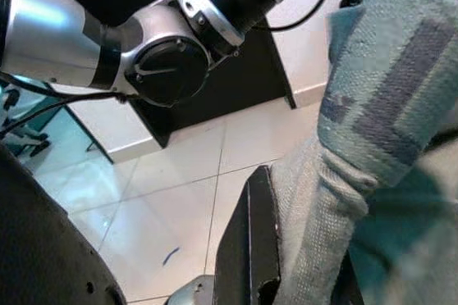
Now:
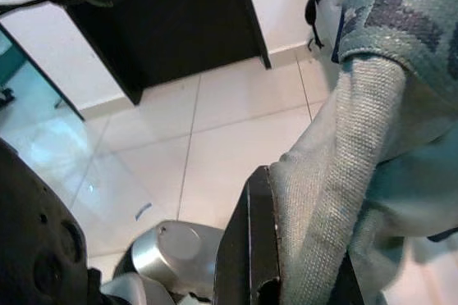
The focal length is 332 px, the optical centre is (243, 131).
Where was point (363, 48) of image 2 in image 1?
moved
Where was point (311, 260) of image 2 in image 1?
on the gripper
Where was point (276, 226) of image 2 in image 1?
on the gripper
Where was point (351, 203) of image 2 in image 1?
on the gripper
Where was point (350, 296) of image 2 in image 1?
on the gripper
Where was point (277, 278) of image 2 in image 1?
on the gripper
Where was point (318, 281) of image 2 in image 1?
on the gripper
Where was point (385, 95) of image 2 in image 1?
moved
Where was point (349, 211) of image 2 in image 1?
on the gripper
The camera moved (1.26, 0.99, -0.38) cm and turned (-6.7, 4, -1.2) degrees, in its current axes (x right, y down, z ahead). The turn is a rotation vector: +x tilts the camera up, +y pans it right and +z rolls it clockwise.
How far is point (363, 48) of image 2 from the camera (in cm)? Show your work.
Match in image 1: it moved, so can't triangulate
Depth by eye ~ 7.0 cm
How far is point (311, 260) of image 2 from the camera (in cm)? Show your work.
Match in image 1: it moves with the camera, so can't triangulate
Depth by eye ~ 6.3 cm
